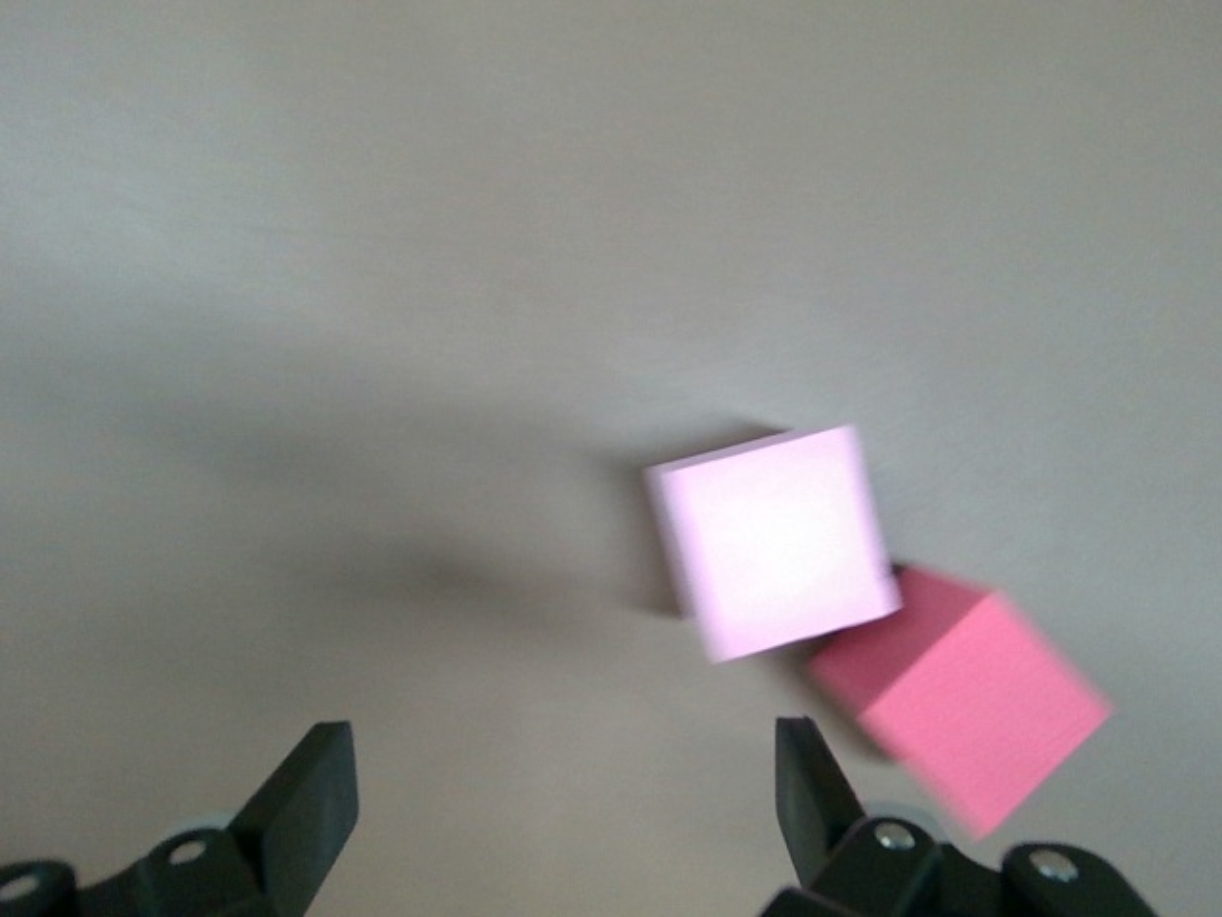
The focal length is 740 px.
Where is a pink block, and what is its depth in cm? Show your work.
Position in the image: (957, 686)
Endpoints: (893, 755), (1026, 621)
Apparent size = √((1026 - 893)² + (755 - 621)²) = 189 px
Physical size ≈ 6.1 cm
Distance = focal length × physical size / apparent size = 740 × 6.1 / 189 = 23.9 cm
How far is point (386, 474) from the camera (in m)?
0.280
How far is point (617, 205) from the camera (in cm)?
28.3
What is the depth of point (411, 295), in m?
0.279
